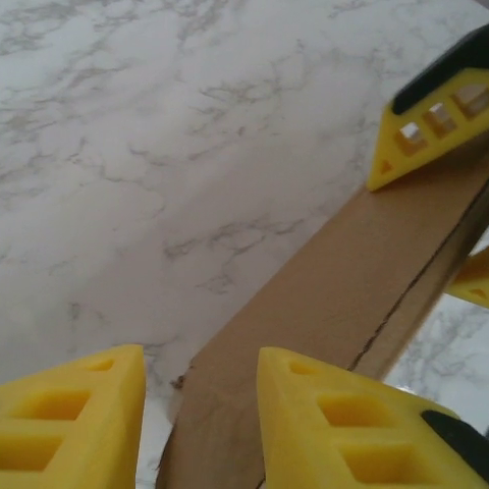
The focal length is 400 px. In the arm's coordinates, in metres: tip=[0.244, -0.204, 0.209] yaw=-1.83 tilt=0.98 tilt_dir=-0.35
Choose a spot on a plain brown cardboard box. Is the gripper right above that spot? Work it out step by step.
Plain brown cardboard box: at (346, 303)
Going straight down, the gripper lands at: (165, 413)
Gap right in the picture ≈ 0.051 m
Gap up in the picture ≈ 0.026 m
Picture right, in the arm's axes = (cos(yaw), sin(yaw)) = (cos(-1.83), sin(-1.83)) = (-0.256, -0.967)
Picture up, in the arm's axes = (-sin(yaw), cos(yaw)) = (0.967, -0.256)
Move = gap right * picture right + gap up * picture up = 0.051 * (-0.256, -0.967) + 0.026 * (0.967, -0.256) = (0.012, -0.056) m
Goal = tip + move = (0.244, -0.204) + (0.012, -0.056) = (0.256, -0.260) m
Length of the move = sqrt(0.012^2 + (-0.056)^2) = 0.057 m
Lined up (within 0.02 m)? 0.057 >= 0.02, so no
